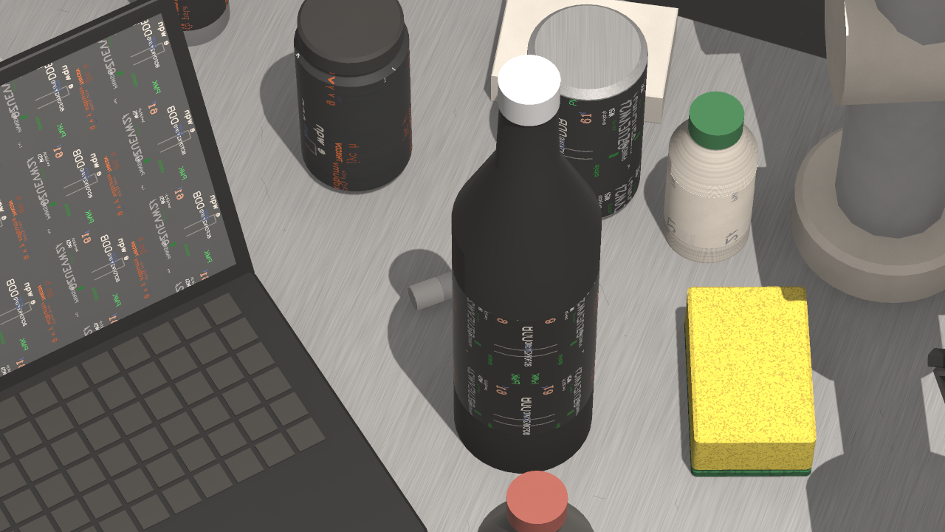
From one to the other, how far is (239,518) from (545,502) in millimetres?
232

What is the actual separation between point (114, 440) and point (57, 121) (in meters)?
0.178

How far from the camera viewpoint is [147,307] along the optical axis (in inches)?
75.28

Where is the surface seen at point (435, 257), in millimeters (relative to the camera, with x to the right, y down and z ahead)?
(-21, -5, 1955)

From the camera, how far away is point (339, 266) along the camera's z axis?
1.951 m

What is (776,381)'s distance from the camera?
1.862 m

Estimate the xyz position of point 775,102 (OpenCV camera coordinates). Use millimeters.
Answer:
(177, -95, 2016)

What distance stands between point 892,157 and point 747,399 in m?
0.152

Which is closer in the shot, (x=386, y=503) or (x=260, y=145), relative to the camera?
(x=386, y=503)

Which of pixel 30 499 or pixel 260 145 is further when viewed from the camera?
pixel 260 145

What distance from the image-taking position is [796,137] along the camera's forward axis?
2002mm

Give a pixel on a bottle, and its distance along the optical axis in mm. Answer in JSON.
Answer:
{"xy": [710, 181], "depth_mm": 1889}

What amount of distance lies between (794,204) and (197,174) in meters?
0.336

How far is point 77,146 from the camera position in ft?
6.049

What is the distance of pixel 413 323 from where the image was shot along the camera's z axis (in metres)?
1.930

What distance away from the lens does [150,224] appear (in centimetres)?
188.8

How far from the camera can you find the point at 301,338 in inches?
75.75

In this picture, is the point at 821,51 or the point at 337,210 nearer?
the point at 337,210
